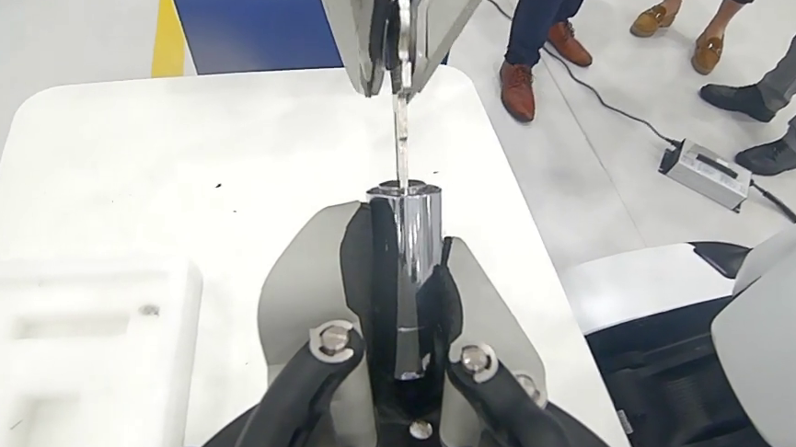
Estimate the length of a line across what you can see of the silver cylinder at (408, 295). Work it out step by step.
True span ≈ 4.4 cm
Opposite edges: (404, 193), (412, 379)
Apparent span = √((412 − 404)² + (379 − 193)²) = 186 px
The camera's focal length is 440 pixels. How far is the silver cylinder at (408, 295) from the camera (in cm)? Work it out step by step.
Distance from the camera = focal length × true span / apparent span = 440 × 4.4 / 186 = 10.4 cm
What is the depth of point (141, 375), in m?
0.356
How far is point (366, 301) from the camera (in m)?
0.102
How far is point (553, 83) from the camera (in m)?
1.666
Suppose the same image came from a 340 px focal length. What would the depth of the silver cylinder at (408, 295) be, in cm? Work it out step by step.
Distance from the camera = focal length × true span / apparent span = 340 × 4.4 / 186 = 8.0 cm
